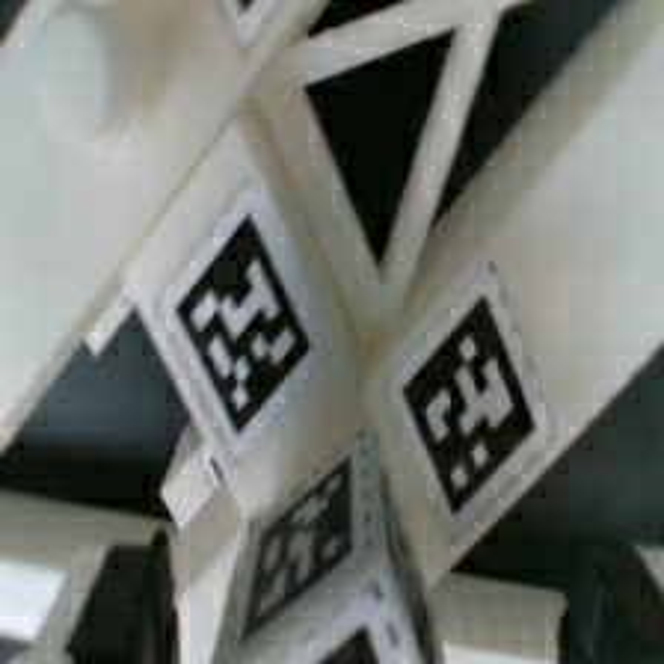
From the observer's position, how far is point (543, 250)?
0.09 meters

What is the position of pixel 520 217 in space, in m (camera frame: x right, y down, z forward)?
(0.036, -0.012, 0.093)

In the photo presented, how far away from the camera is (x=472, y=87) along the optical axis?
9.9 cm

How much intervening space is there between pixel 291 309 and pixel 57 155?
0.158ft

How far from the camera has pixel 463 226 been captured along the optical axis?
0.11 m

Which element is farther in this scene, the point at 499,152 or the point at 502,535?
the point at 502,535

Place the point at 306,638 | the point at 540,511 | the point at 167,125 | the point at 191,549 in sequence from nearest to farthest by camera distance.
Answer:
the point at 306,638 < the point at 167,125 < the point at 191,549 < the point at 540,511

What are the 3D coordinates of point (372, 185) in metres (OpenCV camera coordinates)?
(0.014, -0.030, 0.179)

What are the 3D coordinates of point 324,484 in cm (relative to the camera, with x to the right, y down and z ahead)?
(-0.2, 1.7, 9.1)

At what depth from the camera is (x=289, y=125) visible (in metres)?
0.10

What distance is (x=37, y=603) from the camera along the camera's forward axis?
0.20 m

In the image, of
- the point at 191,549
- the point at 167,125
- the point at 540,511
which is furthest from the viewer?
the point at 540,511

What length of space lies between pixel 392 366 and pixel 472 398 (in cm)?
1.7

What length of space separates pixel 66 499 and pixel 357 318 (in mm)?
176

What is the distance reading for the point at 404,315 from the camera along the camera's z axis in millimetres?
104

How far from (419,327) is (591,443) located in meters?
0.14

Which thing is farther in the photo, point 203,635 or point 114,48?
point 203,635

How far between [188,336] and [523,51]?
0.14 m

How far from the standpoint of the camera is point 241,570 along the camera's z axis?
90mm

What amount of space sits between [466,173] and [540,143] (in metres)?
0.09

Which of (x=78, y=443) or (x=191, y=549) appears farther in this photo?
(x=78, y=443)

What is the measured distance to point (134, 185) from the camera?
0.09 metres

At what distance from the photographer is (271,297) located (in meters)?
0.10
